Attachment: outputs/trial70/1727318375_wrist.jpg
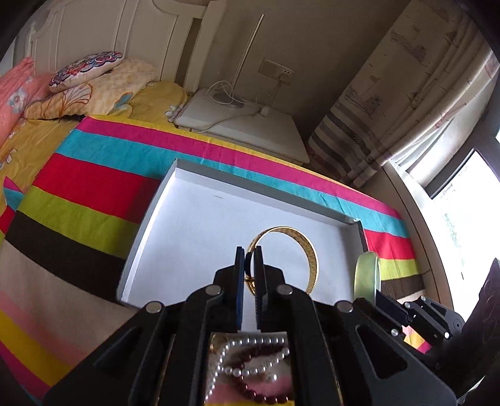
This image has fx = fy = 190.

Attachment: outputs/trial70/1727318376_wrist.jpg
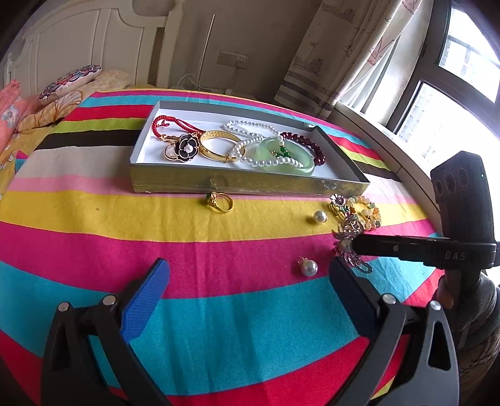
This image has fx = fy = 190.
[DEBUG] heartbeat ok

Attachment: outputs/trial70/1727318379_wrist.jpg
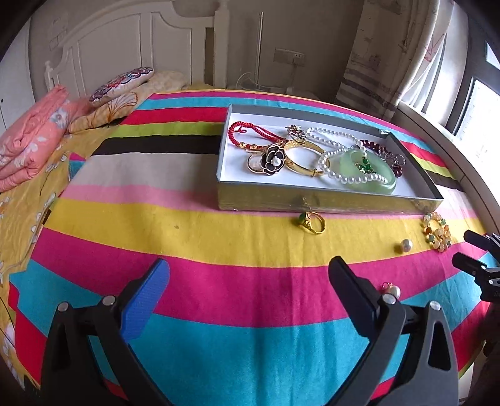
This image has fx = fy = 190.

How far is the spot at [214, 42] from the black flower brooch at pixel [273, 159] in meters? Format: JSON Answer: {"answer_m": 1.02}
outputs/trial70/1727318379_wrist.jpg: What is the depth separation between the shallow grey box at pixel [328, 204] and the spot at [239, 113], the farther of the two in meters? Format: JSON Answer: {"answer_m": 0.10}
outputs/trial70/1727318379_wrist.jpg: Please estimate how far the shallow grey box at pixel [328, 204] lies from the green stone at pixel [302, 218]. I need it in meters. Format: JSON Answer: {"answer_m": 0.03}
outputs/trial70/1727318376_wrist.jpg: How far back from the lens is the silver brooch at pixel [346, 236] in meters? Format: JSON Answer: {"answer_m": 0.18}
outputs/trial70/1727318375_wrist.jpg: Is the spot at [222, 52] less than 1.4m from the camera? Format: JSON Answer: {"answer": true}
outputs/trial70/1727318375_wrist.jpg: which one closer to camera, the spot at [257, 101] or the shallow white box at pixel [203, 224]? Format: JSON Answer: {"answer": "shallow white box at pixel [203, 224]"}
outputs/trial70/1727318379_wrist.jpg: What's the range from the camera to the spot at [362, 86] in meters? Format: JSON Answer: {"answer_m": 0.64}
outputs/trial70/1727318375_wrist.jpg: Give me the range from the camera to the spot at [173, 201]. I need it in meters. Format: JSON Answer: {"answer_m": 0.21}
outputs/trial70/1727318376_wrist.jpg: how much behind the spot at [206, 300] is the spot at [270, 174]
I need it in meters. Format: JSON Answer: {"answer_m": 0.06}
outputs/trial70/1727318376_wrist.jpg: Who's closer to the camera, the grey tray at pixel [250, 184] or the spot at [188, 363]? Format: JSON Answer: {"answer": "spot at [188, 363]"}
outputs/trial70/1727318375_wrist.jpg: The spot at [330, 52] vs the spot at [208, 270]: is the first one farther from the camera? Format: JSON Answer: {"answer": true}
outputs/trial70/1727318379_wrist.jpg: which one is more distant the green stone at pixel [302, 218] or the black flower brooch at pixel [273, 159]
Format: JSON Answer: {"answer": "black flower brooch"}
